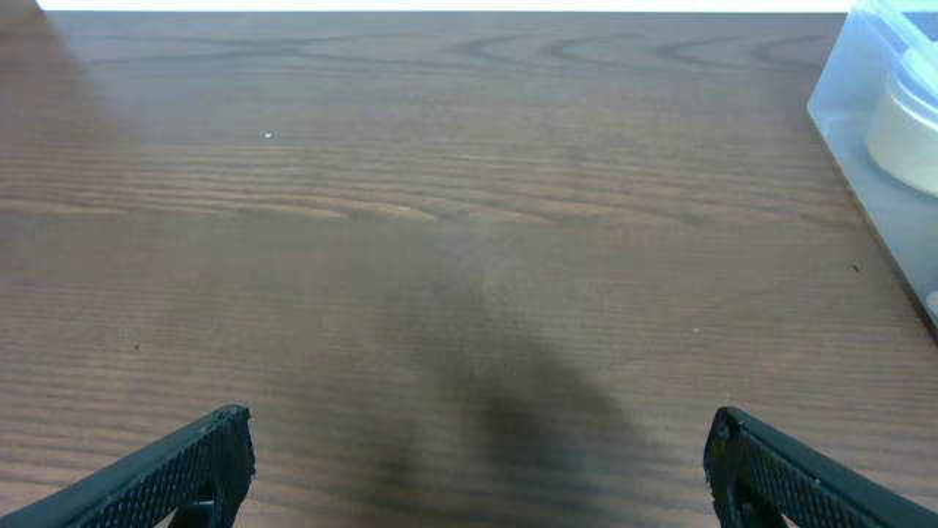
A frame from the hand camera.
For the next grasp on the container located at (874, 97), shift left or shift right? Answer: Confirmed: right.
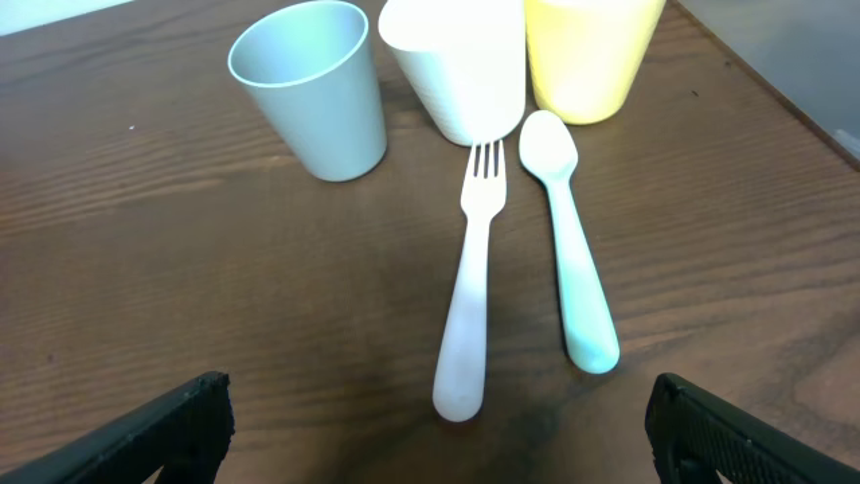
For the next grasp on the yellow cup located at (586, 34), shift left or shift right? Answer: Confirmed: right.
